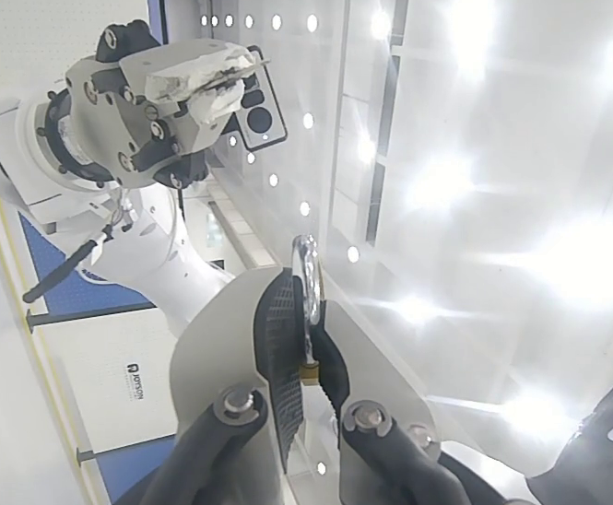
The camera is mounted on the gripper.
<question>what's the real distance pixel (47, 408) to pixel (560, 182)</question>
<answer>Roughly 4.22 m</answer>
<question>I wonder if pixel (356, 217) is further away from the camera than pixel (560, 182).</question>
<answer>Yes</answer>
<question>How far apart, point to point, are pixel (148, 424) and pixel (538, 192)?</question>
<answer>Roughly 3.85 m</answer>
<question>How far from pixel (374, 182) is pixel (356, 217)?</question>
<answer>Roughly 0.53 m</answer>
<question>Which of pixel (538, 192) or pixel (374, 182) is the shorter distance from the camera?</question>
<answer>Pixel (538, 192)</answer>
